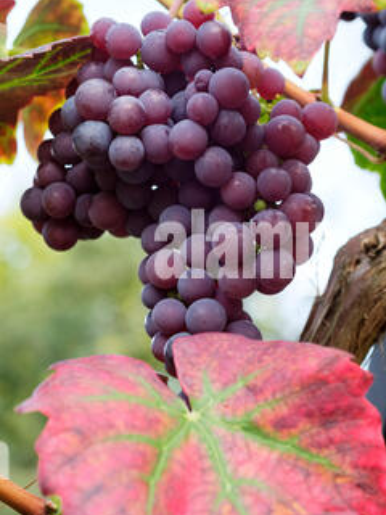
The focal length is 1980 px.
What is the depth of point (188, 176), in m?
0.766
